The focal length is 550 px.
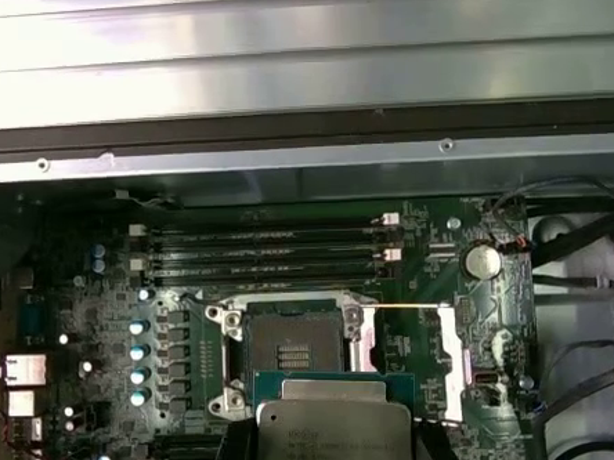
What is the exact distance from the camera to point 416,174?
261 millimetres

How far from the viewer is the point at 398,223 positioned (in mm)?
332

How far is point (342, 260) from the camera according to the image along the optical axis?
32.8cm

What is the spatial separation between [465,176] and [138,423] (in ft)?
0.763

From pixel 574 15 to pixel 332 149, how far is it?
27.0 centimetres

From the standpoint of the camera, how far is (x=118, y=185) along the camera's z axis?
10.88 inches

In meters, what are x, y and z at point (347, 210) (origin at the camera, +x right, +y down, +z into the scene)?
(0.024, -0.012, 0.331)

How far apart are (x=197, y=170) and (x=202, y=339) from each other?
0.167m

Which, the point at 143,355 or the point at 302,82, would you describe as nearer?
the point at 143,355

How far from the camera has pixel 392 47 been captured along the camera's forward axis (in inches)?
14.37

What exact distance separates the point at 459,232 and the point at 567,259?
7.5 cm

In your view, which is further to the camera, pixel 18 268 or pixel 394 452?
pixel 18 268

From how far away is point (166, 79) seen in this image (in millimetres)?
366

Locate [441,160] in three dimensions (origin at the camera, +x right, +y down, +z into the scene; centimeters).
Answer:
(4.5, -2.3, 18.7)

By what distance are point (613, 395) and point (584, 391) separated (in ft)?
0.266

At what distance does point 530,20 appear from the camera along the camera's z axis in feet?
1.195

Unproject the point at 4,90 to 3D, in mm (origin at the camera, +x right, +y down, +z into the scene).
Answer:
(-208, -96, 365)

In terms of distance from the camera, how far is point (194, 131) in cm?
18.4

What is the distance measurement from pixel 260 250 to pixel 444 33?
189mm

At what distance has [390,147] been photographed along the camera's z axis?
184 millimetres

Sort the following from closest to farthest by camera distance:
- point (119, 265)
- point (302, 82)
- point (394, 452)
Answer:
point (394, 452) → point (119, 265) → point (302, 82)

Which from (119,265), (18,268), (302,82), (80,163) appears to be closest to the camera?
(80,163)

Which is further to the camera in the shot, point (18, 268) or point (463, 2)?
point (463, 2)
